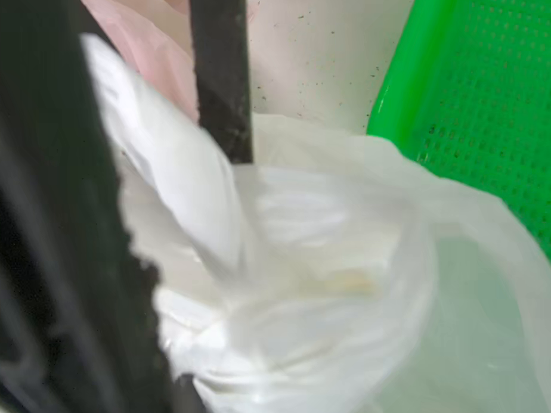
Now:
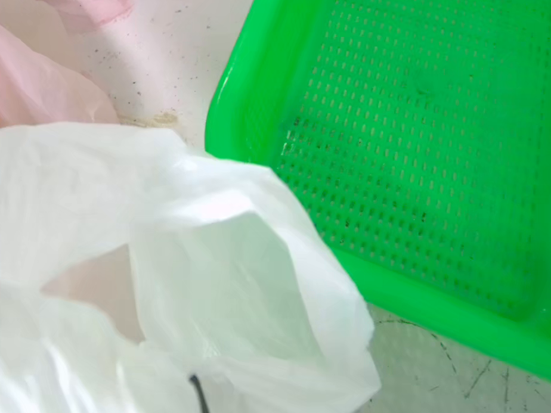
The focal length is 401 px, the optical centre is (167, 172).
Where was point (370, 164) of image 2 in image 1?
[514, 176]
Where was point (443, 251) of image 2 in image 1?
out of view
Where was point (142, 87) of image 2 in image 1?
[268, 92]
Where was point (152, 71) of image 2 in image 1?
[277, 76]
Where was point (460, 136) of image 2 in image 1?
out of view
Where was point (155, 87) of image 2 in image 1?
[280, 93]
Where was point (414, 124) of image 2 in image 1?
out of view
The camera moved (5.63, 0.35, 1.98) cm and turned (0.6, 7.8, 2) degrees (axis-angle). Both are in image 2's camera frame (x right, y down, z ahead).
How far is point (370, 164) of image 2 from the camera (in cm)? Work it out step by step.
Match in image 1: (514, 176)
Lens distortion: small
Corrected for the turn = (514, 176) rotated by (-0.6, -7.8, -2) degrees = (428, 170)
Shift in x = 428 - 370 = 58 px
Pixels from centre = 428 - 167 = 261 px
Depth = (focal length · move right - pixels from centre · move ahead) / shift = (401 · 5.63 - 261 · 1.98) / 58 = (2257.63 - 516.78) / 58 = 1740.85 / 58 = 30.0 cm
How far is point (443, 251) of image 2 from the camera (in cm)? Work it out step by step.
Match in image 1: out of view, so can't triangulate
Depth ≈ 26.5 cm
